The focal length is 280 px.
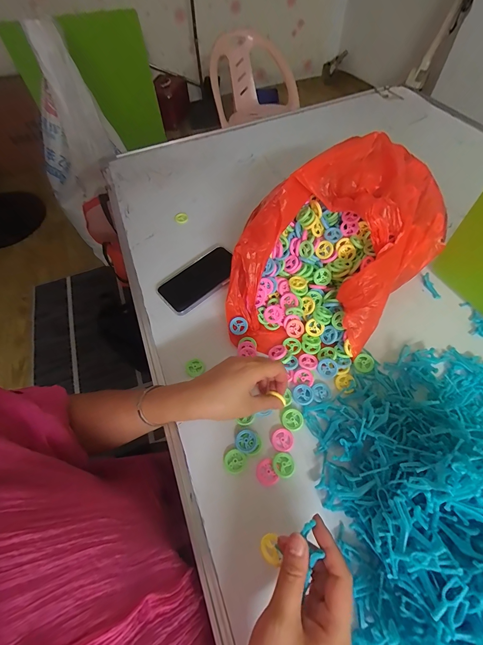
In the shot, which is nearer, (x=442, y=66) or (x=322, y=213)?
(x=322, y=213)

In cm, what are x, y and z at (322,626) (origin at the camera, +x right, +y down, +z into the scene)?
(6.3, 23.4, 21.8)

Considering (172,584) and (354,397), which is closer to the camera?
(172,584)

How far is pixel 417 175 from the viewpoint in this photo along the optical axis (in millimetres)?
459

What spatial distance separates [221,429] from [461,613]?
0.282 m

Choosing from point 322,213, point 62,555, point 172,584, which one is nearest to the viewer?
point 62,555

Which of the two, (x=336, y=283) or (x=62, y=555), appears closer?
(x=62, y=555)

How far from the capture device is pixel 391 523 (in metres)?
0.275

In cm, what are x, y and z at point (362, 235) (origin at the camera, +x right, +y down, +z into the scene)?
(20.3, -14.6, 47.5)

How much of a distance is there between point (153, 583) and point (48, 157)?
162.8 centimetres

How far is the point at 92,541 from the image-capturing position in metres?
0.240

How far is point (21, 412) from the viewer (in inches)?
11.17

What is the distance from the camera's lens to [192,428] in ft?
1.319

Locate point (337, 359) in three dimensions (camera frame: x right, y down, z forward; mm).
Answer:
(147, 56, 430)

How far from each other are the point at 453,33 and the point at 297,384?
6.248 ft

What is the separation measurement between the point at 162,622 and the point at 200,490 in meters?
0.119

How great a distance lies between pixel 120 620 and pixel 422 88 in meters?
2.194

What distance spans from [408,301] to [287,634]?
0.463 m

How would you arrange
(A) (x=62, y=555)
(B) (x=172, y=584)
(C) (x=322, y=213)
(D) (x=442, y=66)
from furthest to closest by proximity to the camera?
(D) (x=442, y=66), (C) (x=322, y=213), (B) (x=172, y=584), (A) (x=62, y=555)

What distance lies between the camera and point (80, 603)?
0.698ft

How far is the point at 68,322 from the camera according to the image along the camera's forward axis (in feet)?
3.850

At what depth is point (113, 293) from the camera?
3.924 feet

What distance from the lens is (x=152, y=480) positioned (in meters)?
0.435
